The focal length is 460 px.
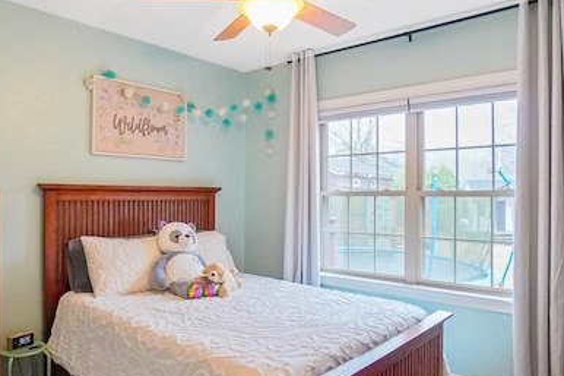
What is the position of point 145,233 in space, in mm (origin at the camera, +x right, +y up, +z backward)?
(-1012, -333, -3291)

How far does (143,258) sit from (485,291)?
2.22 meters

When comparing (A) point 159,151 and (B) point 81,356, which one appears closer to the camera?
(B) point 81,356

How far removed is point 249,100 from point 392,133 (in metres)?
1.33

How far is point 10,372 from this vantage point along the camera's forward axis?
253cm

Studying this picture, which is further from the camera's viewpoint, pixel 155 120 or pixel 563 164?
pixel 155 120

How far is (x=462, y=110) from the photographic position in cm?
321

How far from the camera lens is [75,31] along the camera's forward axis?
115 inches

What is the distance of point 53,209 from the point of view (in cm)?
279

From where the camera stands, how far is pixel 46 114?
2798 mm

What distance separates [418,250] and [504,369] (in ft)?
2.87

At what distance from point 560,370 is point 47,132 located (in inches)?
129

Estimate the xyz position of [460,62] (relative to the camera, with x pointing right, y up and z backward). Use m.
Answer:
(1.16, 0.82, -3.08)

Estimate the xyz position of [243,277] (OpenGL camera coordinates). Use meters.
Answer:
(-0.30, -0.66, -3.39)

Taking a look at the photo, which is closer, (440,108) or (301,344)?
(301,344)

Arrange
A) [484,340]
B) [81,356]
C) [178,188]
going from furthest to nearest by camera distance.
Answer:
[178,188]
[484,340]
[81,356]

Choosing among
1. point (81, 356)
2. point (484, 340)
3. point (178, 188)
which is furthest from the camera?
point (178, 188)

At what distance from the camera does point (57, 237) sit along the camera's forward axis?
2813 millimetres

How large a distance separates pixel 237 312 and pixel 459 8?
2.26 m

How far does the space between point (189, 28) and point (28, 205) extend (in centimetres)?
158

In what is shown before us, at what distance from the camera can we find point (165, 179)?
3.56 meters

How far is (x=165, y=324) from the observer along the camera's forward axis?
219 centimetres

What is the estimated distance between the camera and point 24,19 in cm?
268
